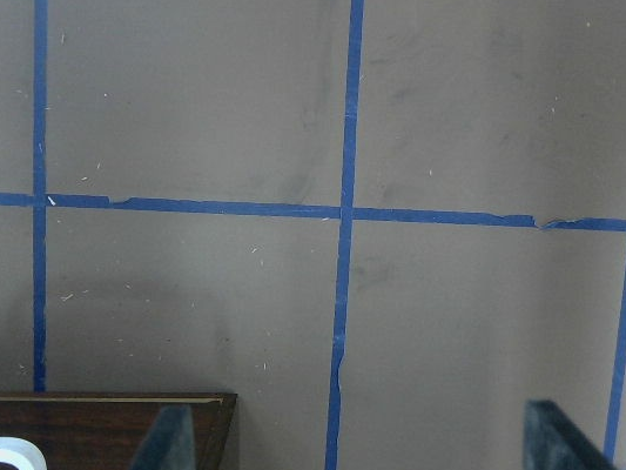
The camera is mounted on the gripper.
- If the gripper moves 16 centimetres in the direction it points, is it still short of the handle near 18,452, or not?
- No
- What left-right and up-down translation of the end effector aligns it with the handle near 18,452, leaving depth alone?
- 16.4 centimetres to the left, 7.5 centimetres down
